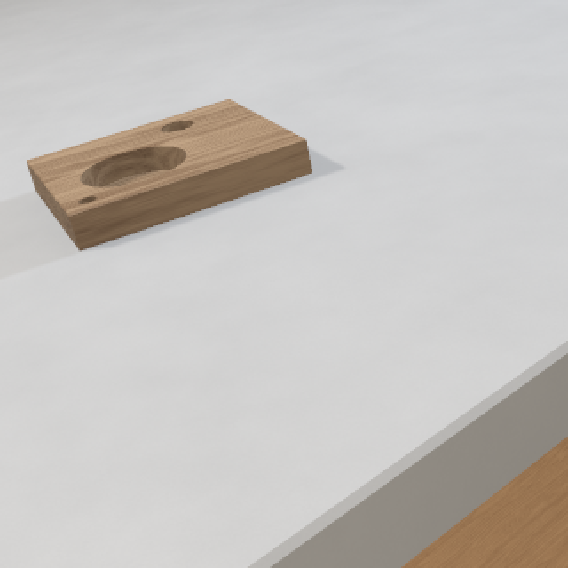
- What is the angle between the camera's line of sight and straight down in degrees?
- 65 degrees.
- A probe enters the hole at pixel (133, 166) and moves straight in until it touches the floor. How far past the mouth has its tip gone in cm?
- 1 cm.
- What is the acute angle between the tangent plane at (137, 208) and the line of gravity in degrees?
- 0 degrees.
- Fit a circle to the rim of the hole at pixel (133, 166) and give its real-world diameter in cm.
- 5 cm.
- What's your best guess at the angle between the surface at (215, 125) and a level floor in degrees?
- 0 degrees.
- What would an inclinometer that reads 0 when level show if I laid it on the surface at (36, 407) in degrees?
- 0 degrees.
